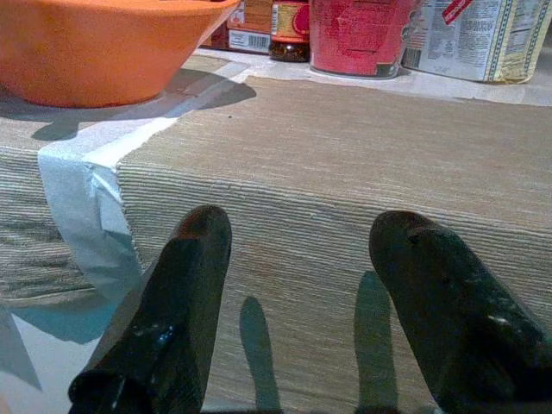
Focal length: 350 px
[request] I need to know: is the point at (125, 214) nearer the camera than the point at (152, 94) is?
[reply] Yes.
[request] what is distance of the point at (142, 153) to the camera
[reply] 15.0 cm.
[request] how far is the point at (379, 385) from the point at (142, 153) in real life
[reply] 15.3 cm.
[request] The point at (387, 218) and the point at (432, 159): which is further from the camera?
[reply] The point at (432, 159).
